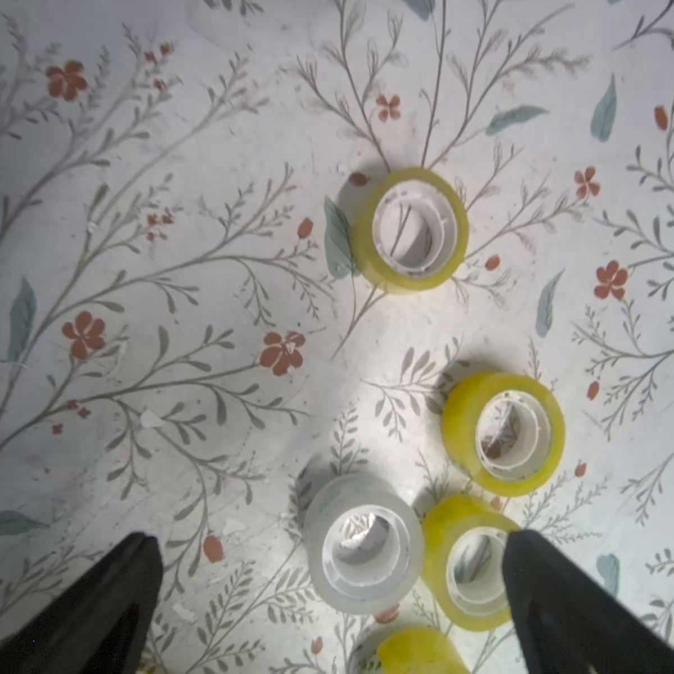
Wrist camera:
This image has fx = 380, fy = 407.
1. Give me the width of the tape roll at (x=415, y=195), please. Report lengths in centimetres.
4.4 centimeters
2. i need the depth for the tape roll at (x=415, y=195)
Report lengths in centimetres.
15.6 centimeters
